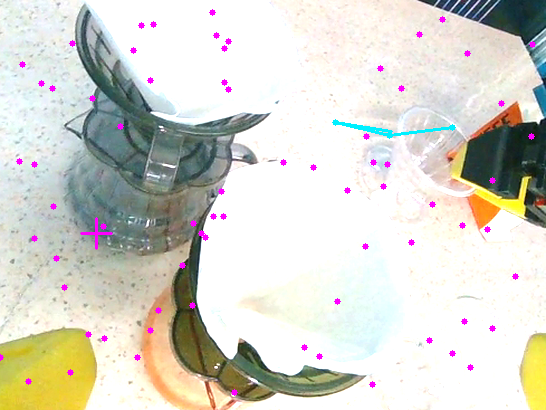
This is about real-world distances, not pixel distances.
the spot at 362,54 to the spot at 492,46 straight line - 34 cm.
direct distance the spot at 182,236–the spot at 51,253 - 9 cm.
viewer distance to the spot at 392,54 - 61 cm.
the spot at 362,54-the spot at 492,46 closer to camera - The spot at 362,54.
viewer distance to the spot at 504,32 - 80 cm.
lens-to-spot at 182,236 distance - 34 cm.
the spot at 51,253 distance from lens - 32 cm.
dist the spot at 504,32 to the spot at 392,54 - 36 cm.
